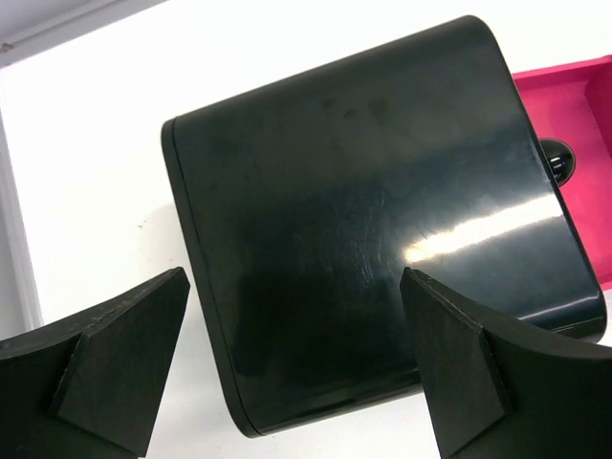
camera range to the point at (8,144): 44.1 cm
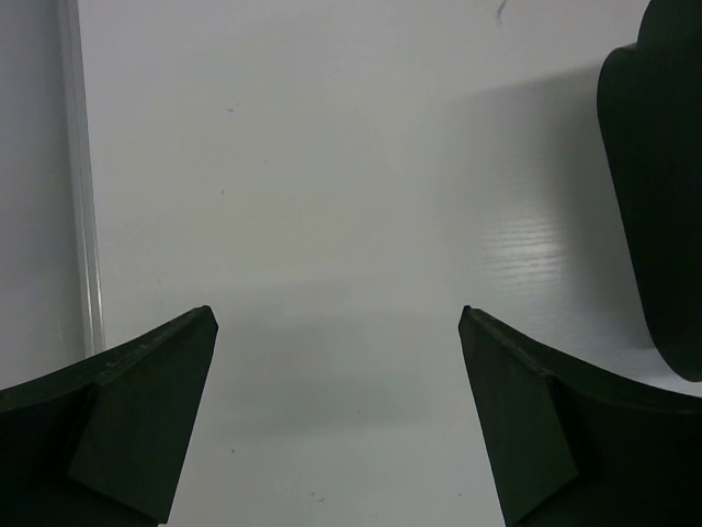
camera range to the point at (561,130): 29.3 cm
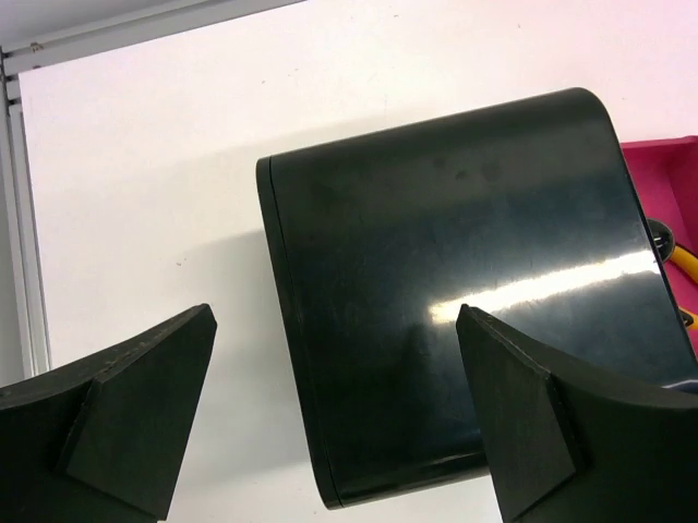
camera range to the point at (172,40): 45.4 cm
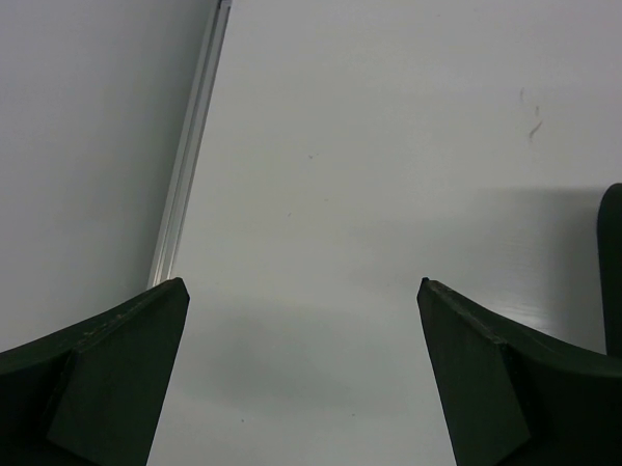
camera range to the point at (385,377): 35.8 cm
